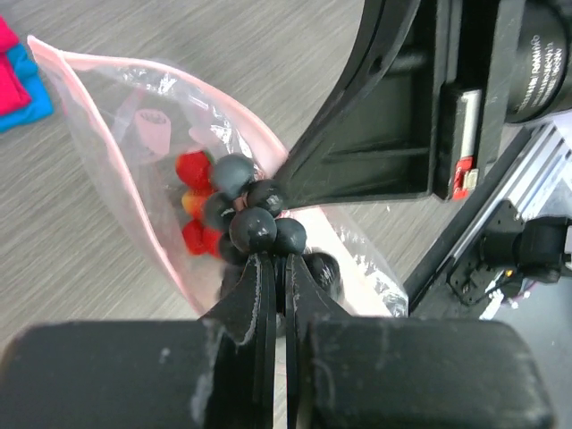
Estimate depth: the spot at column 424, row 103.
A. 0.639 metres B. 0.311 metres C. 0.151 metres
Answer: C
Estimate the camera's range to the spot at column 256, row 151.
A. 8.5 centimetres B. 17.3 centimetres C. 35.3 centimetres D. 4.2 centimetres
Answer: B
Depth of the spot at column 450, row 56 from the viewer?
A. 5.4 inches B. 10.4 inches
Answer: A
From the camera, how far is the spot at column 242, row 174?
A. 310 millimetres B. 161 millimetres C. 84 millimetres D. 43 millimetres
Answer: B
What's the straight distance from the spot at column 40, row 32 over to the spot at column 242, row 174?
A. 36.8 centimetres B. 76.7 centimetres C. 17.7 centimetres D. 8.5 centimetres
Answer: A
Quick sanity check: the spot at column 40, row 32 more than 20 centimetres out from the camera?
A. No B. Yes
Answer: B
